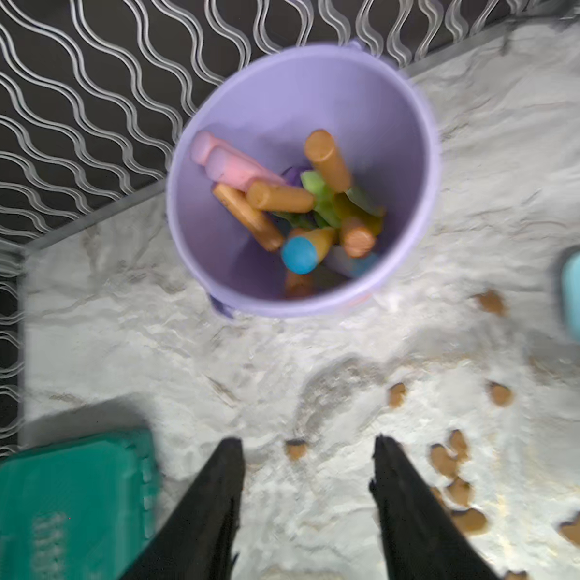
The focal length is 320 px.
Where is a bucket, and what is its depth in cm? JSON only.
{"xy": [307, 99], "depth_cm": 29.5}
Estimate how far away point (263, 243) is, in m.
0.311
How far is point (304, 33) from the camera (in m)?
0.400
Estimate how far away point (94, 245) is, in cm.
49.8
